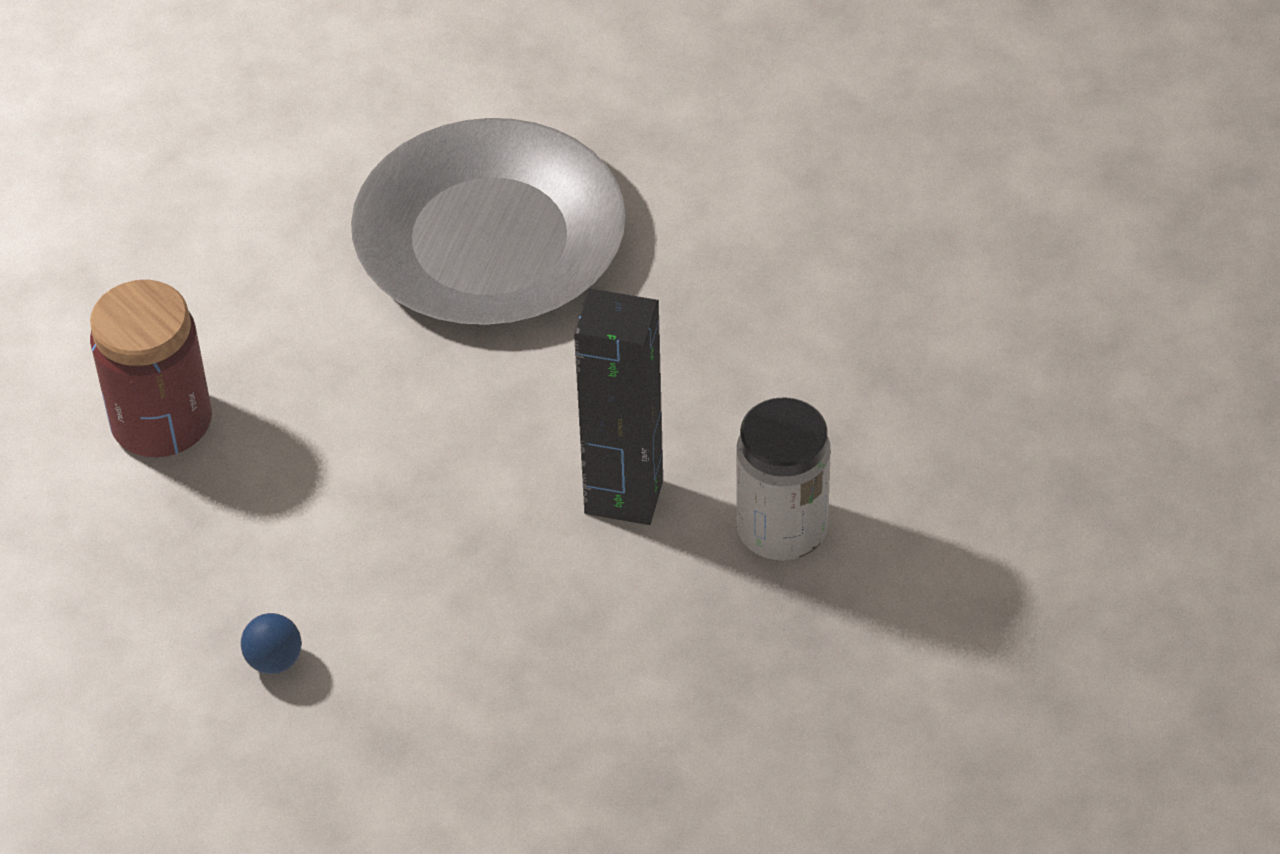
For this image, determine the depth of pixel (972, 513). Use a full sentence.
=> From the viewpoint of this photo, pixel (972, 513) is 2.26 meters away.
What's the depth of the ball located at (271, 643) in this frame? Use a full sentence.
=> The photo places the ball located at (271, 643) at a depth of 2.17 meters.
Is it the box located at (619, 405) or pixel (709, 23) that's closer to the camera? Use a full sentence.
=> When the box located at (619, 405) and pixel (709, 23) are compared by distance to the camera, the closer is the box located at (619, 405).
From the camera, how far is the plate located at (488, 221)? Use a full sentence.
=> The photo places the plate located at (488, 221) at a depth of 2.43 meters.
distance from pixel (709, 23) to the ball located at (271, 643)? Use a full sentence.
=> Taking depth into account, pixel (709, 23) and the ball located at (271, 643) are 0.64 meters apart.
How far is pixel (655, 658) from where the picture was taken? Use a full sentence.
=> Seen from the camera, pixel (655, 658) lies at a depth of 2.20 meters.
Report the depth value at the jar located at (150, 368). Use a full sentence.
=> The depth of the jar located at (150, 368) is 2.23 meters.
